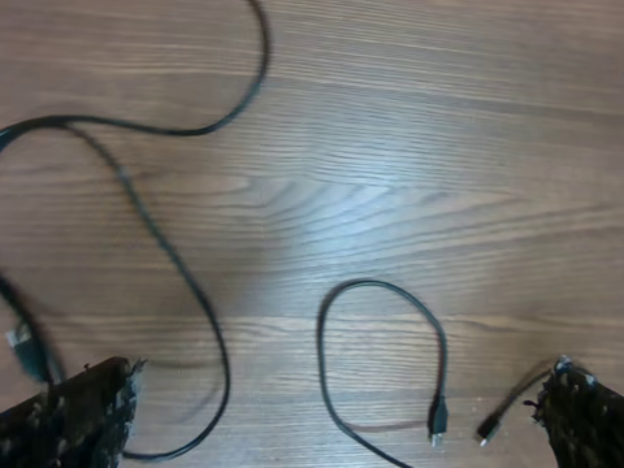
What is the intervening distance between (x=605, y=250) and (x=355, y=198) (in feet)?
0.903

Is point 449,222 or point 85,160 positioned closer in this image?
point 85,160

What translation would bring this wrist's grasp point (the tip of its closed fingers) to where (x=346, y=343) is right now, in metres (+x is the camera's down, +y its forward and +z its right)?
(0.068, 0.296, 0.026)

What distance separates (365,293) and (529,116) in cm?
24.1

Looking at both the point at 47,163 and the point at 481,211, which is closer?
the point at 47,163

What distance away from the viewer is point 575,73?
0.410 meters

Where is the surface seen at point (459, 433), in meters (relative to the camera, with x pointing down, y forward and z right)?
(0.198, 0.407, 0.147)

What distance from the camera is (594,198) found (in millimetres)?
416

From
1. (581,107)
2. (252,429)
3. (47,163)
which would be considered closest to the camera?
(47,163)

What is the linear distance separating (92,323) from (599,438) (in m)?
0.377

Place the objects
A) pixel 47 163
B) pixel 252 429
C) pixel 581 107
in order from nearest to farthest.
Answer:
1. pixel 47 163
2. pixel 252 429
3. pixel 581 107

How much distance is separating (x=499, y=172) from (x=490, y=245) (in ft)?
0.238

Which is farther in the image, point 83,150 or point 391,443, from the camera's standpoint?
point 391,443

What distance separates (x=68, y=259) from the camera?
1.185ft

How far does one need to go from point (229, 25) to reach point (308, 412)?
35.2 centimetres

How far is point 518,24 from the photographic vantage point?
1.314 ft

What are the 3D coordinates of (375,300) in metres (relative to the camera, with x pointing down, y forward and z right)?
(0.063, 0.392, 0.060)

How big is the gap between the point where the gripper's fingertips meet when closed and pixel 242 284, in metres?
0.291

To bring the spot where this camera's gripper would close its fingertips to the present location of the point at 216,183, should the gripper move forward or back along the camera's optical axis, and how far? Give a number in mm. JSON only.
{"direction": "forward", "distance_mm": 278}

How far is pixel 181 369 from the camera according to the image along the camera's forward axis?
37.4 cm

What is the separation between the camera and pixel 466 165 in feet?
1.308

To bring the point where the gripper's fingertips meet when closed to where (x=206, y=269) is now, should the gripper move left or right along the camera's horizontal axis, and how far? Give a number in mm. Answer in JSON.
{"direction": "left", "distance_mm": 97}

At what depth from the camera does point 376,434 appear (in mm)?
397

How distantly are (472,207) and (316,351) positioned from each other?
20.3 centimetres

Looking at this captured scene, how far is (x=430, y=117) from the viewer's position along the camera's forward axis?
39.3 centimetres

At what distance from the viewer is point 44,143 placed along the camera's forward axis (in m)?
0.356

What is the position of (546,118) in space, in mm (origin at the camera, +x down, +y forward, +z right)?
(-116, 407, 237)
